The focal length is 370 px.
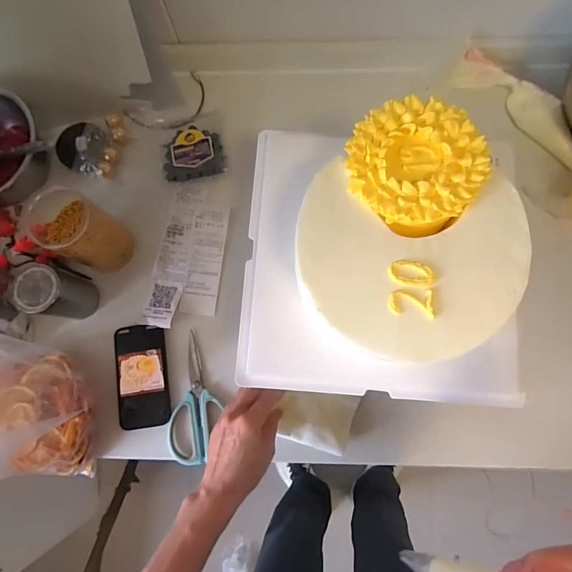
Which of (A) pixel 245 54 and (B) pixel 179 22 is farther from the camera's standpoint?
(A) pixel 245 54

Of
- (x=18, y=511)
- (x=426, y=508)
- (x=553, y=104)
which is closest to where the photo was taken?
(x=553, y=104)

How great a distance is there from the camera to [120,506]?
127.0 cm

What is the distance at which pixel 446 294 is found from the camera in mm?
327

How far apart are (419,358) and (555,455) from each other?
56.5 centimetres

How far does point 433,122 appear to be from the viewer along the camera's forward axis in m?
0.357

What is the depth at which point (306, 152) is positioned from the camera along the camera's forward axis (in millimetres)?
455

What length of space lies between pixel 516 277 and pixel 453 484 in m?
1.173

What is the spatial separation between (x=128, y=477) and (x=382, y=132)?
1.405 m

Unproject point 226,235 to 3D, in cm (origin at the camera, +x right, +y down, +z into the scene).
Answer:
(-9.4, -8.0, 58.7)

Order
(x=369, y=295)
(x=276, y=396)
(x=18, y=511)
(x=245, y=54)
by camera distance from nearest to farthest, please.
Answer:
(x=369, y=295), (x=276, y=396), (x=245, y=54), (x=18, y=511)

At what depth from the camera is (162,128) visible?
0.621 meters

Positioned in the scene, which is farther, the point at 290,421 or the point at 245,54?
the point at 245,54

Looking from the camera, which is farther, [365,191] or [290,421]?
[290,421]

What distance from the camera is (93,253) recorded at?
1.714ft

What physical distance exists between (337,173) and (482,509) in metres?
1.335

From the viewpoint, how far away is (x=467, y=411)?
69.7cm

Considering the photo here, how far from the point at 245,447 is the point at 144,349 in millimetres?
228

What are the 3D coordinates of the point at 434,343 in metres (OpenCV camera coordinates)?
(0.128, 0.049, 0.319)

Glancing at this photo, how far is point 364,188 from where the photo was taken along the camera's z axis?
1.136 ft

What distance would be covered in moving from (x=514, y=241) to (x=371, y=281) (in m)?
0.135

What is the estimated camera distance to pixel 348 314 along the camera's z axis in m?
0.331

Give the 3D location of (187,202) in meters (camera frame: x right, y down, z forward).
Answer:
(-0.162, -0.138, 0.611)
